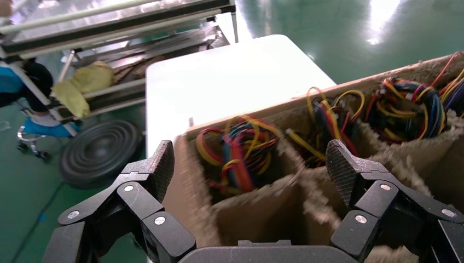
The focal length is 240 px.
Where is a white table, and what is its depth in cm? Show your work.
Position in the image: (219, 77)
Edge pixels: (145, 112), (303, 52)
Size in the image = sqrt((303 - 145)**2 + (112 - 52)**2) = 169 px
Physical size ~ 58.1 cm
Depth = focal length * physical size / size in the image = 240 * 58.1 / 169 = 82.5 cm
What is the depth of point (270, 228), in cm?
25.6
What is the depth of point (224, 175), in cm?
23.7
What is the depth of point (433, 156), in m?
0.265
